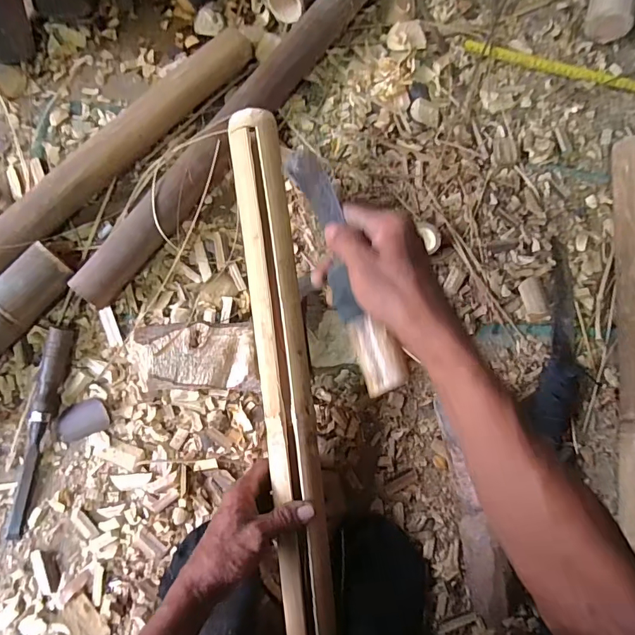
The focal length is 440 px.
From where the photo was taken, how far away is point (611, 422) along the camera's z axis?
0.587 m

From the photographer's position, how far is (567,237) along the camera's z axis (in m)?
0.635

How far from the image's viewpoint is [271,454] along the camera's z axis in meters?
0.464

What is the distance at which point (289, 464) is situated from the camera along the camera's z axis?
44.9cm

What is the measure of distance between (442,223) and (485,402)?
0.352 metres

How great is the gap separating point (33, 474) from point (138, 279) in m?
0.256

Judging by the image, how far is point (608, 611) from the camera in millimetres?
284

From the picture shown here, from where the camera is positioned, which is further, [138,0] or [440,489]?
[138,0]

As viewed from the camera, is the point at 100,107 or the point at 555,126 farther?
the point at 555,126

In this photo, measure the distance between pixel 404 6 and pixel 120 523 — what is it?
78.1cm

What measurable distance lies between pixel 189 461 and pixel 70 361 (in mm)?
183

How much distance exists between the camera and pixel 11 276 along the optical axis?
0.464m

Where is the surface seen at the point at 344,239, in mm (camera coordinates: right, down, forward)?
(21, -61, 352)

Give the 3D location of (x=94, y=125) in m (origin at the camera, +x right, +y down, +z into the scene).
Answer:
(-0.291, -0.249, 0.573)

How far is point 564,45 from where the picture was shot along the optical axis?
69.1 cm

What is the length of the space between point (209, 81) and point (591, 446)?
0.688m

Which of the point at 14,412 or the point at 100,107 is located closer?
the point at 14,412

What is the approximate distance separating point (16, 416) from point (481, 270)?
614 mm

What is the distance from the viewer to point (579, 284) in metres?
0.623

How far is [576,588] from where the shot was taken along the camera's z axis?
299 mm

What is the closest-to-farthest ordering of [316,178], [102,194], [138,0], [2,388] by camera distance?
[316,178]
[2,388]
[102,194]
[138,0]

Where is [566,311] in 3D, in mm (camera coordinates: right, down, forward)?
(336, -7, 605)

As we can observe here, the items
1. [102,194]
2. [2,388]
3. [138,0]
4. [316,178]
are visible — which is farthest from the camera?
[138,0]
